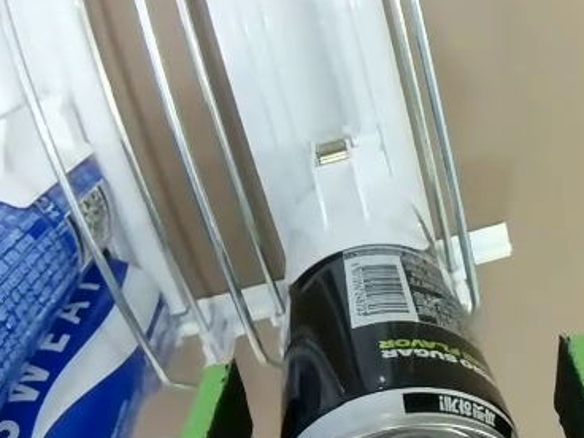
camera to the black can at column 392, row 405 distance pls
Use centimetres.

10.4

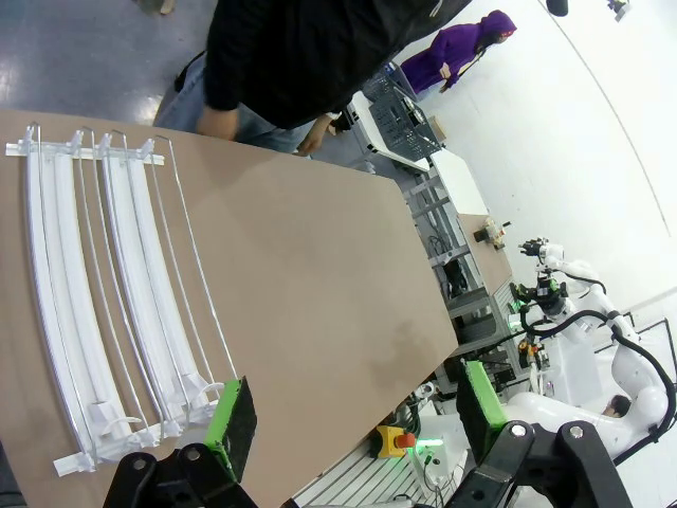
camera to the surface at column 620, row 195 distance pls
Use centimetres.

362.9

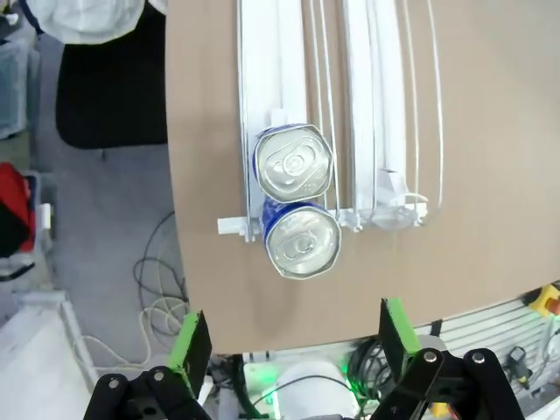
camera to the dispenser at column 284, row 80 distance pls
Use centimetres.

30.5

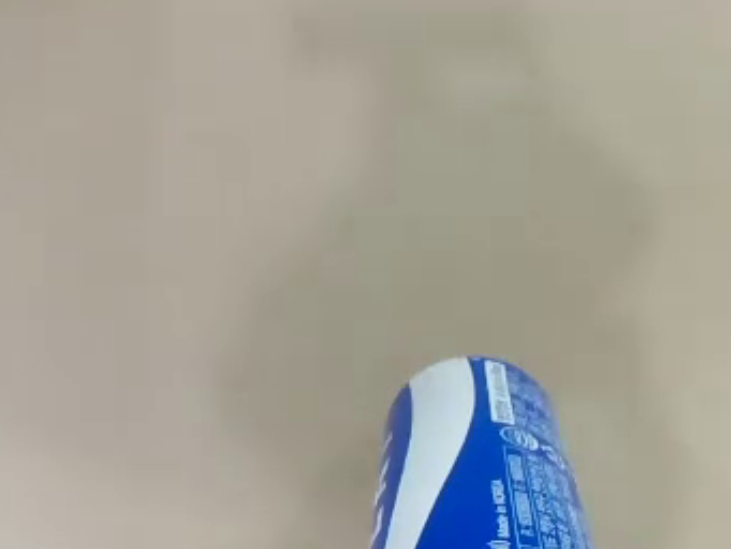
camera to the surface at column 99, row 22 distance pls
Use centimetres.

25.7

